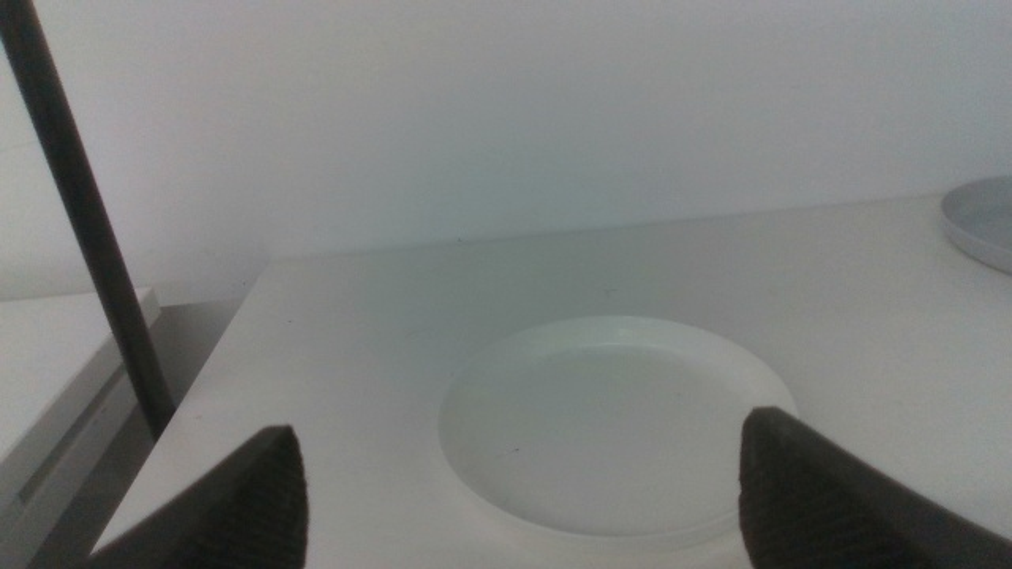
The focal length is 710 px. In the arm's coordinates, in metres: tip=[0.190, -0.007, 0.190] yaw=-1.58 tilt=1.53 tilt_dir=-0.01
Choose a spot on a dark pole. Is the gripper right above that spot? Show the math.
Dark pole: at (87, 222)
Spot straight below the gripper: below the picture
Offset right in the picture ~ -0.243 m
Offset up in the picture ~ 0.292 m
Picture right, in the arm's axes = (cos(yaw), sin(yaw)) = (cos(-1.58), sin(-1.58)) = (-0.009, -1.000)
Picture up, in the arm's axes = (-sin(yaw), cos(yaw)) = (1.000, -0.009)
Move = offset right * picture right + offset up * picture up = -0.243 * (-0.009, -1.000) + 0.292 * (1.000, -0.009) = (0.294, 0.240) m
Goal = tip + move = (0.190, -0.007) + (0.294, 0.240) = (0.484, 0.233) m
Length of the move = sqrt(0.294**2 + 0.240**2) = 0.380 m
Lined up (within 0.02 m)? 0.380 >= 0.02, so no
